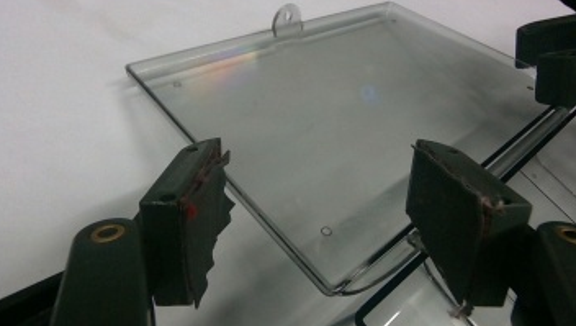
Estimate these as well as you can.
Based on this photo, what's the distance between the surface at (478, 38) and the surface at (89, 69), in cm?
27.4

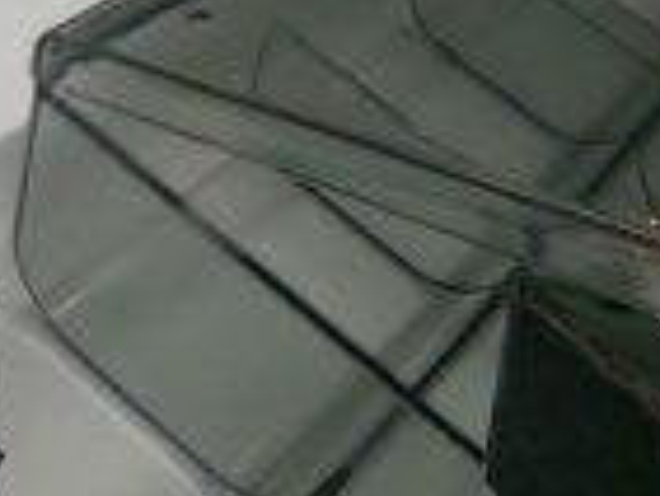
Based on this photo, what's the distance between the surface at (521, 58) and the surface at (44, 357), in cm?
13.6

